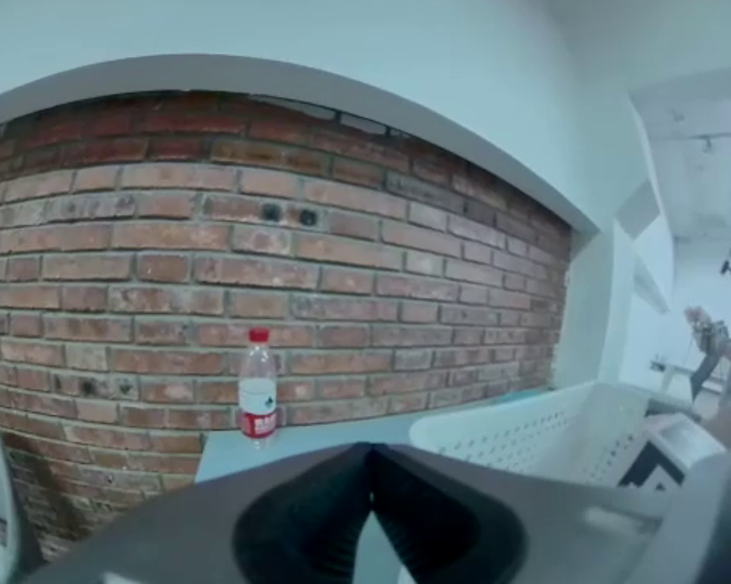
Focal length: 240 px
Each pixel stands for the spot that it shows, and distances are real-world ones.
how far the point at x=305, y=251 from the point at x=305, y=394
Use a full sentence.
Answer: The actual distance between the point at x=305, y=251 and the point at x=305, y=394 is close to 29.8 cm.
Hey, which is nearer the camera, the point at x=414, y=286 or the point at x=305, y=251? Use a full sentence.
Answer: Of the point at x=414, y=286 and the point at x=305, y=251, the lower depth value goes to the point at x=305, y=251.
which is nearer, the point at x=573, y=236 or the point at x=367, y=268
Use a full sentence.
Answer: From the camera's viewpoint, the closer of the point at x=573, y=236 and the point at x=367, y=268 is the point at x=367, y=268.
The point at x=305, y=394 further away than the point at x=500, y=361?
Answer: No
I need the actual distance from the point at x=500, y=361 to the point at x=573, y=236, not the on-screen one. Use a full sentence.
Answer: Between the point at x=500, y=361 and the point at x=573, y=236, the distance is 68.5 cm.
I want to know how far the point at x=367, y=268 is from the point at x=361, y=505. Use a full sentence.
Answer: As the crow flies, the point at x=367, y=268 to the point at x=361, y=505 is 46.2 cm.
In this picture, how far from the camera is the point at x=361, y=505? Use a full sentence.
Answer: Relative to the camera, the point at x=361, y=505 sits at a depth of 8.1 cm.
